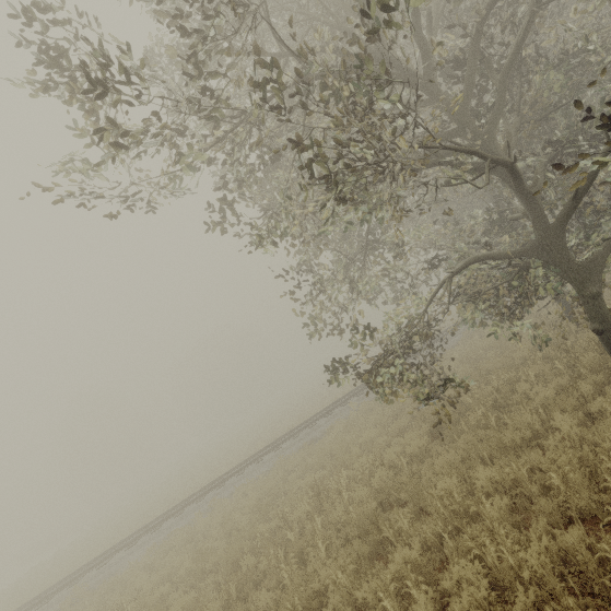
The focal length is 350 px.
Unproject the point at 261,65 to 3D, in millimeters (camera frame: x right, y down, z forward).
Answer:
(-565, -3149, 4456)

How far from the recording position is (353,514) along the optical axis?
781 centimetres

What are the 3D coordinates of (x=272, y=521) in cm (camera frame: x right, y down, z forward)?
(-94, 639, 1071)

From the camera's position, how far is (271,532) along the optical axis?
1045 cm

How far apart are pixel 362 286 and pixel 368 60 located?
695 cm

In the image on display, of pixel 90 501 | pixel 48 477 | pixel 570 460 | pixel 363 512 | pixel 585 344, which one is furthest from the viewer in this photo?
pixel 48 477

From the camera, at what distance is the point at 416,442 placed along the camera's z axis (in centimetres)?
927

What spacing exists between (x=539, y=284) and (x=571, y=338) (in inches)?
179

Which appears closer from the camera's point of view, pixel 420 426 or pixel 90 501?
pixel 420 426

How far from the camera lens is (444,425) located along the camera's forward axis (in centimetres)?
1014

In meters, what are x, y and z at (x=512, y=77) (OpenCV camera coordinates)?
(4.86, -5.37, 7.80)

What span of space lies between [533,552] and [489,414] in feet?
14.3

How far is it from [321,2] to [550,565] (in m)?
11.3

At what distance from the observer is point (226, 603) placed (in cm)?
808

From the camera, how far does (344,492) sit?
31.0 feet

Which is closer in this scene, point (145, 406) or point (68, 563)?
point (68, 563)

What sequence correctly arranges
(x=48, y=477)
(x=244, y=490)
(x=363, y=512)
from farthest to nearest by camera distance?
(x=48, y=477) > (x=244, y=490) > (x=363, y=512)

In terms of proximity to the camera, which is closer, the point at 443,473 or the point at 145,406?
the point at 443,473

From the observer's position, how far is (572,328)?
10.9m
